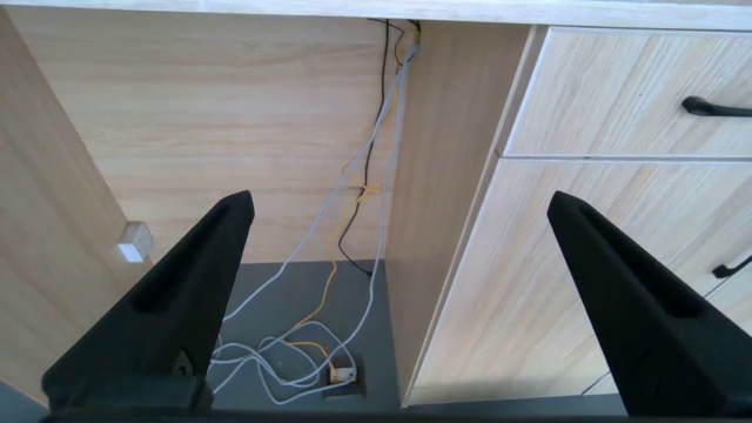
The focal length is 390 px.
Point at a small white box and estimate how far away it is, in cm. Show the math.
Position in the image: (136, 240)
Edge pixels: (135, 222), (135, 261)
Span in the image = 261 - 222 = 39 px
Real span ~ 10.4 cm
Depth = focal length * real span / span in the image = 390 * 10.4 / 39 = 104.0 cm
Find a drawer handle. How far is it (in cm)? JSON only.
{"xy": [696, 105], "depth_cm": 35.7}
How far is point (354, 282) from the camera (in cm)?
122.0
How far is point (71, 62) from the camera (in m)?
0.78
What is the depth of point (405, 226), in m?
0.88
